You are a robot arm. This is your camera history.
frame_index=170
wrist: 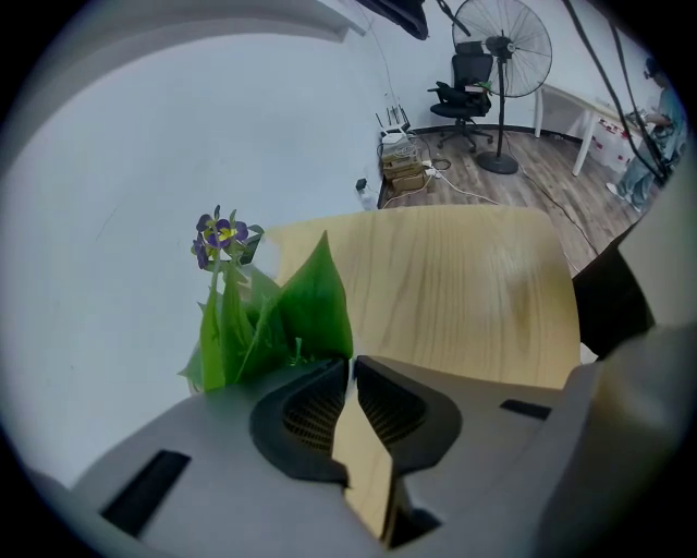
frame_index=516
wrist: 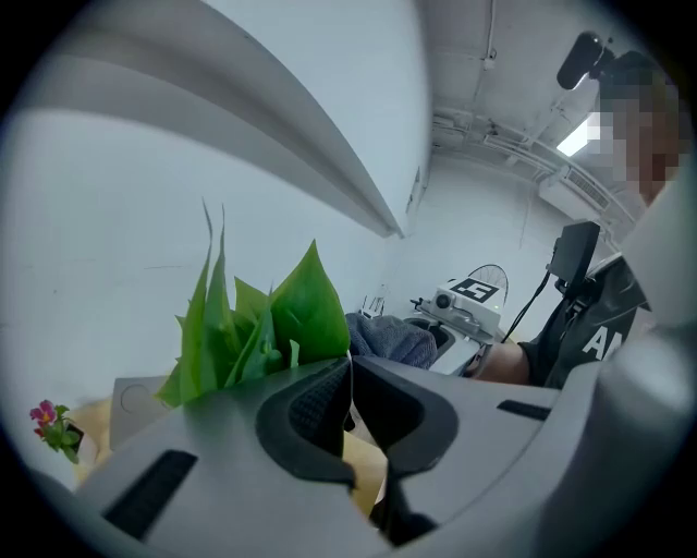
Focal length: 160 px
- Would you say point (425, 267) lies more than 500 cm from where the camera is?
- Nope.
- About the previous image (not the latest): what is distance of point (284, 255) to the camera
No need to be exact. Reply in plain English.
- The camera sees point (284, 255) at a depth of 32 cm.
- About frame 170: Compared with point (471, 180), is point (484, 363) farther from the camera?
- Nope.
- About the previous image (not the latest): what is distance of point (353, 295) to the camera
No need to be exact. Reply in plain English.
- Seen from the camera, point (353, 295) lies at a depth of 23 cm.
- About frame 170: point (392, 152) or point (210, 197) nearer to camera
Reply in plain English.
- Between point (392, 152) and point (210, 197), the lens is nearest to point (210, 197).
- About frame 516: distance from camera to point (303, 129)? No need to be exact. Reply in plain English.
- The estimated depth of point (303, 129) from the camera is 37 cm.
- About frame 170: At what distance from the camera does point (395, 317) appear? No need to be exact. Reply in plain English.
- The distance from the camera to point (395, 317) is 19 cm.
